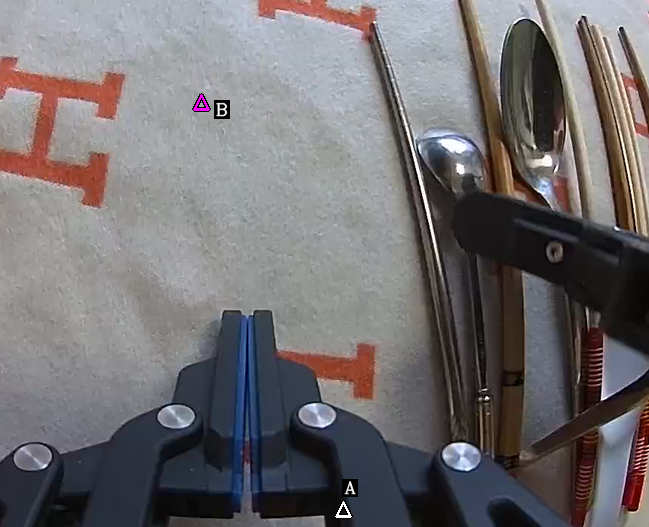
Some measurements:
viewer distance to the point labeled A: 6.3 centimetres
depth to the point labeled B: 13.5 centimetres
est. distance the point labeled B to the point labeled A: 12.0 centimetres
